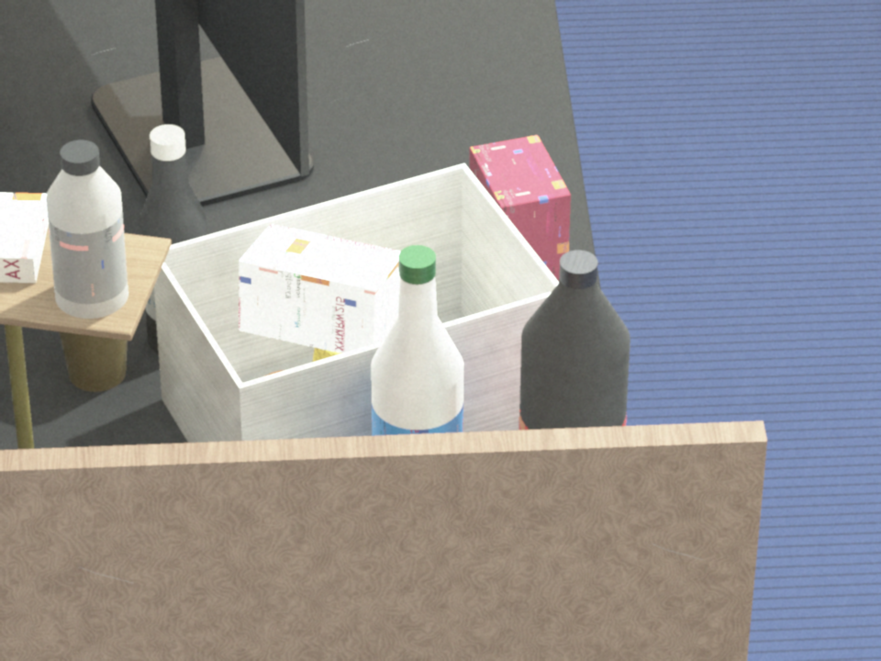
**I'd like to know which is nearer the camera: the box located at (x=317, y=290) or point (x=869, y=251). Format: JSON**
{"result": "box located at (x=317, y=290)"}

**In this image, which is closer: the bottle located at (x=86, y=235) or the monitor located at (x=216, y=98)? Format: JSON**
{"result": "bottle"}

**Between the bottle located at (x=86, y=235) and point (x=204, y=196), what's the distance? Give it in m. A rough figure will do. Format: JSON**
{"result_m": 0.6}

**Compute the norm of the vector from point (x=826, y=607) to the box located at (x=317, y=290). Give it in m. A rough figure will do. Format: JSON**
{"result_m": 1.4}

